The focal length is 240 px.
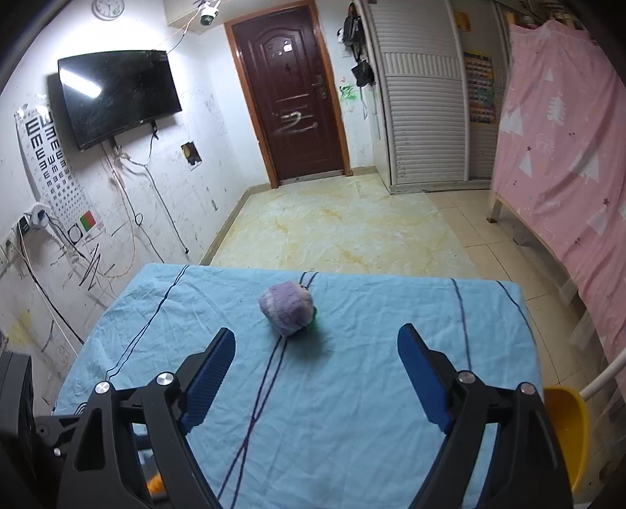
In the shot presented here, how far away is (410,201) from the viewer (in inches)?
70.83

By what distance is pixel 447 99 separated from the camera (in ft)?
4.344

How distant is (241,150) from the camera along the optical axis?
2.267 meters

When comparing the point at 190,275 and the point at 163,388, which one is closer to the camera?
the point at 163,388

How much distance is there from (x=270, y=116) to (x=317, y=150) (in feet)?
2.008

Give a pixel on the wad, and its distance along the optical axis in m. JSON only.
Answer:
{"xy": [287, 307], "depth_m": 0.196}

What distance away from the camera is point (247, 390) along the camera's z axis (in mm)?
181

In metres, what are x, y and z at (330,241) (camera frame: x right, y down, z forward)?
(0.108, -0.176, 1.608)

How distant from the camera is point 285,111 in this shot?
2029 millimetres

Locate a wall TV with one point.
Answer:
(117, 94)

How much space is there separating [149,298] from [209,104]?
2.233 m

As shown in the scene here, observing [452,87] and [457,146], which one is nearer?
[452,87]

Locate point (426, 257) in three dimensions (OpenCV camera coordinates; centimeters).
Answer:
(66.1, -5.7, 130.8)

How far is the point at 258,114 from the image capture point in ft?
6.687

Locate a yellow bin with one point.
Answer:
(567,430)

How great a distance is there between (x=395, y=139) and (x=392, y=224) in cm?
70.9

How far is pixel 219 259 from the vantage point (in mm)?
1728

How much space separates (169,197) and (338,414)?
1565mm

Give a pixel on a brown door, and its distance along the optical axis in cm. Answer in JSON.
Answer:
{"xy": [295, 98], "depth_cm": 193.6}

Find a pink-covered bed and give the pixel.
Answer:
[567,164]

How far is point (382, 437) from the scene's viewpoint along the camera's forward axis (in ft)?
0.436

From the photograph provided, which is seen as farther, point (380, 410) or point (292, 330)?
point (292, 330)
